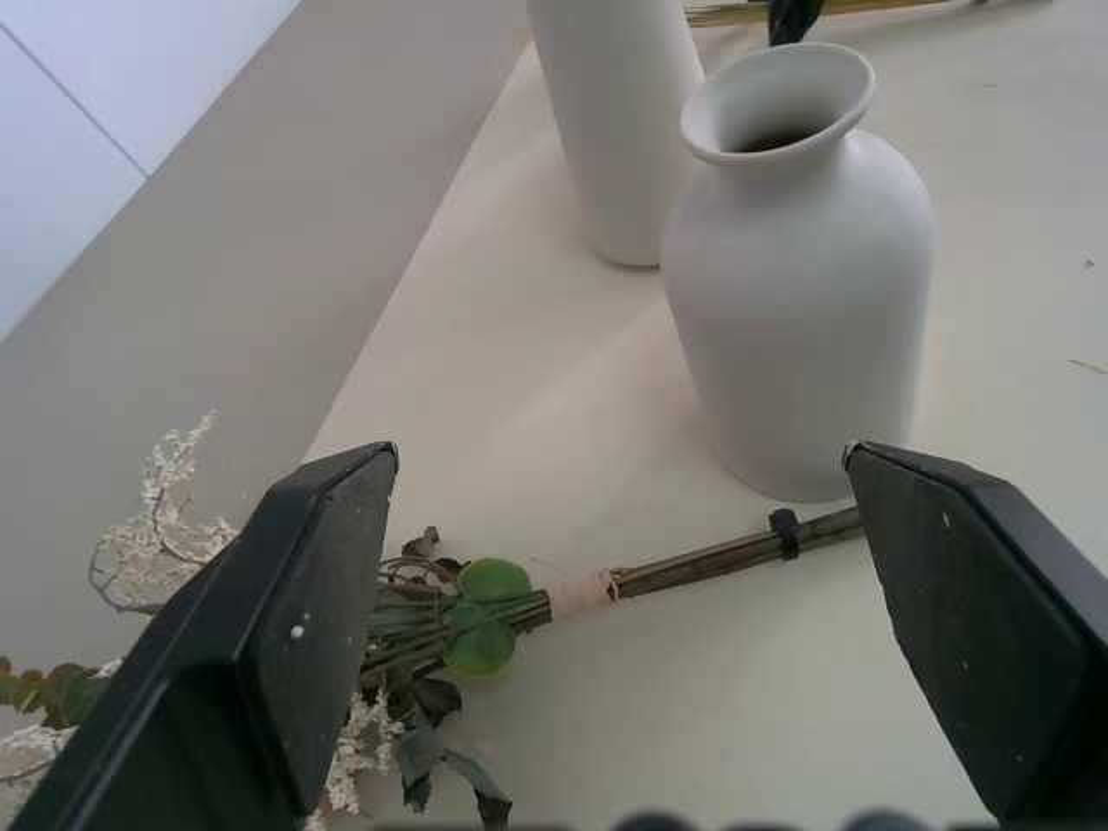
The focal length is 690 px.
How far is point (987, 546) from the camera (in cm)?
6.9
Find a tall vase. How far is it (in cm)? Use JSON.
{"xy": [798, 243], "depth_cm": 17.3}
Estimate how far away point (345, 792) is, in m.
0.23
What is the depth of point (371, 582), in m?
0.09
